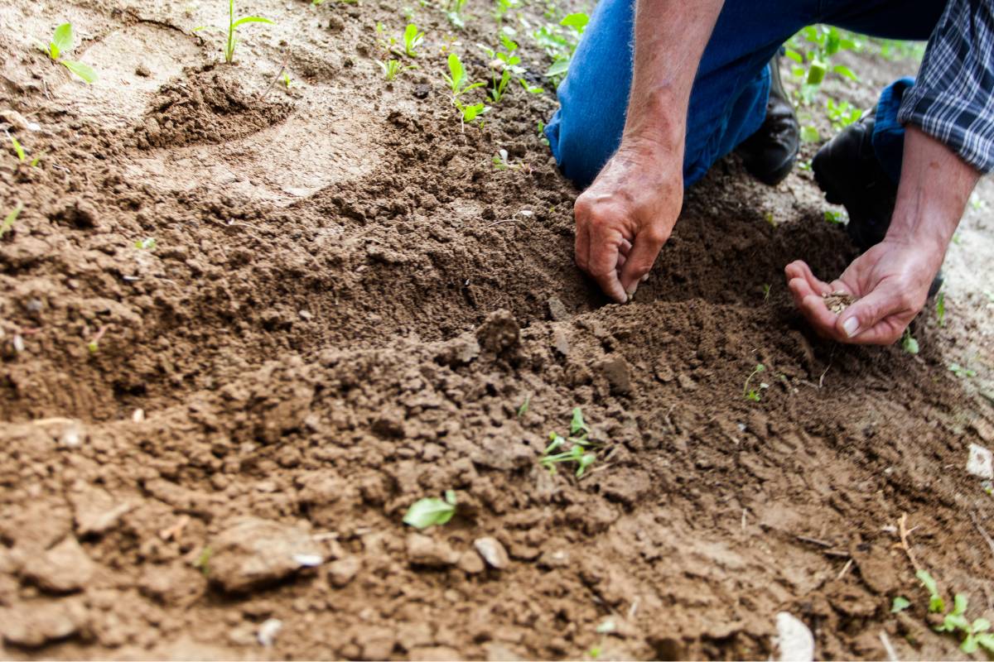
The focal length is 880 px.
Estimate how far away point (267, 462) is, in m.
0.590
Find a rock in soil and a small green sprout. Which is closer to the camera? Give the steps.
Rock in soil: at (258, 554), depth ≈ 53.4 cm
Small green sprout: at (575, 446), depth ≈ 63.7 cm
Comparison: 53.4 < 63.7
Answer: rock in soil
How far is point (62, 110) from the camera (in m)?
0.752
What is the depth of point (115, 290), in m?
0.643
